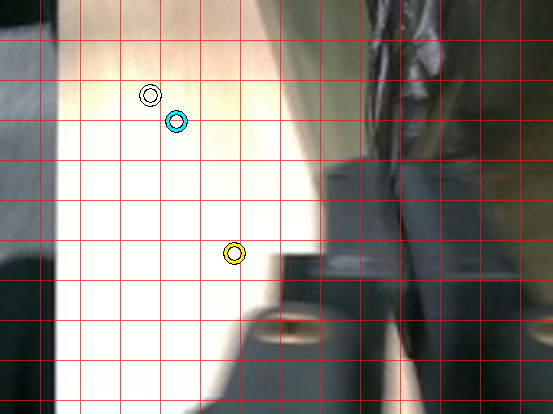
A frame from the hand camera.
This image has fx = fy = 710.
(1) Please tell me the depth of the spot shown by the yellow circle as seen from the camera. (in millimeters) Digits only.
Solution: 325
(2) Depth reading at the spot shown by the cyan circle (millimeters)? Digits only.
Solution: 392
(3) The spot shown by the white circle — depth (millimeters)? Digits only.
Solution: 409
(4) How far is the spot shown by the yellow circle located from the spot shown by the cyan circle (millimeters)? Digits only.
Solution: 103
